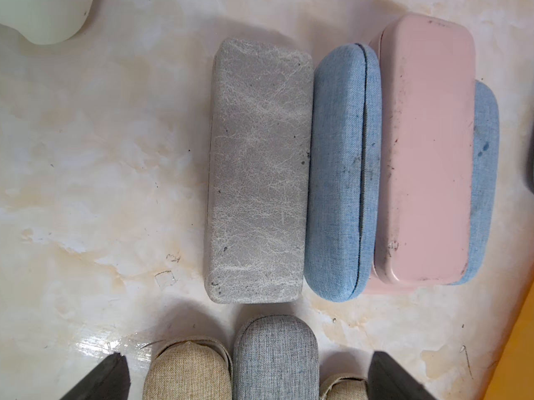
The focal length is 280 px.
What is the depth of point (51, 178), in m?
0.180
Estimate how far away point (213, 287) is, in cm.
17.2
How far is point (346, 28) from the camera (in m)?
0.225
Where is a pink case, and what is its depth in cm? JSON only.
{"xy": [427, 48], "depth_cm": 17.2}
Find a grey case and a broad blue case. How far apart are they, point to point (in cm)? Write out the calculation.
Grey case: at (255, 228), depth ≈ 17.7 cm
Broad blue case: at (346, 96), depth ≈ 16.7 cm
Gap across the image ≈ 9.2 cm
Depth gap = 17.7 - 16.7 = 1.0 cm
Straight-line distance = √(gap across the image² + depth gap²) = √(9.2² + 1.0²) = 9.3 cm
